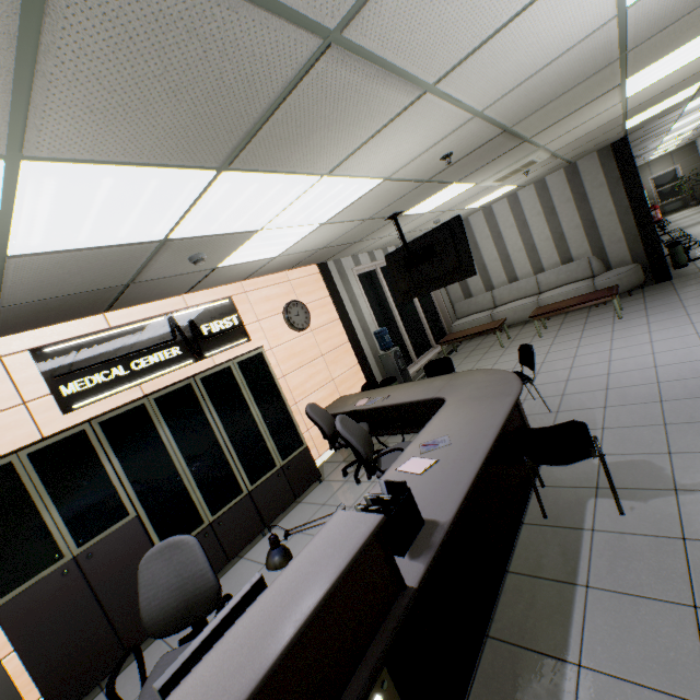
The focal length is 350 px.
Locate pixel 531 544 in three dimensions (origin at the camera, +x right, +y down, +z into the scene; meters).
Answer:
(1.39, 1.49, 2.69)

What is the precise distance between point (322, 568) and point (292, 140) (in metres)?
2.35

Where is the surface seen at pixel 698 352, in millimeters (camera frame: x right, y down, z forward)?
(4354, 34, 4375)

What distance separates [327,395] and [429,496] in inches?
161

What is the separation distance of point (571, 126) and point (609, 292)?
3475mm

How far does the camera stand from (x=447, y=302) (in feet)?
35.9

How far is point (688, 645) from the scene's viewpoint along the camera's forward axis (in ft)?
5.72

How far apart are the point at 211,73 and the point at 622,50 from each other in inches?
141

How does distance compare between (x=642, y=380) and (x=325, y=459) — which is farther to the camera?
(x=325, y=459)

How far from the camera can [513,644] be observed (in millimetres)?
2072

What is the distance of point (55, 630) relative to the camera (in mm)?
2902

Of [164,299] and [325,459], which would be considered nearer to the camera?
[164,299]

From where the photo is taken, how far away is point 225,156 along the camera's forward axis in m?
2.04

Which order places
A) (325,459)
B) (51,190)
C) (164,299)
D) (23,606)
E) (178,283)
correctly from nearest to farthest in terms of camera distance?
(51,190) → (23,606) → (178,283) → (164,299) → (325,459)

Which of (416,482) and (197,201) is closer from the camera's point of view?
(197,201)

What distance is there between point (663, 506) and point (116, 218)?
4.23m

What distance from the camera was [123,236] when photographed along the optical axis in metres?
2.47

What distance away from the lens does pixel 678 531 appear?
2318 mm

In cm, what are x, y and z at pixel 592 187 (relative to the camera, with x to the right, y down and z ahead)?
(561, -376, 810)

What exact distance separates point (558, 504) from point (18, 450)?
15.1ft

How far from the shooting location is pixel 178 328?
15.2 feet

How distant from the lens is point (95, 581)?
3.15 m

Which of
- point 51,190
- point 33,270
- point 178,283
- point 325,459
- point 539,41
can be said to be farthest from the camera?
point 325,459
